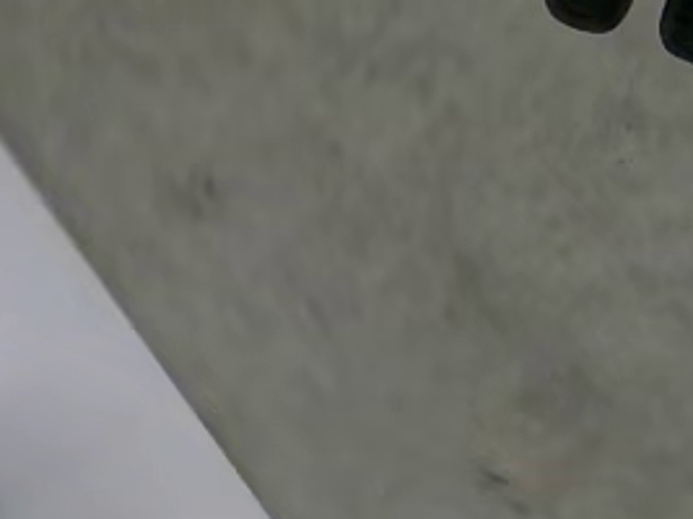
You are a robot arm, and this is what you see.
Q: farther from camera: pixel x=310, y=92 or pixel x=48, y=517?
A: Pixel x=310, y=92
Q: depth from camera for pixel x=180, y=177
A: Approx. 0.521 m
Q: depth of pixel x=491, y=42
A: Approx. 0.478 m
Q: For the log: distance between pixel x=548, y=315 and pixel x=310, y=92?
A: Approx. 0.157 m
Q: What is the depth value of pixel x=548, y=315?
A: Approx. 0.486 m
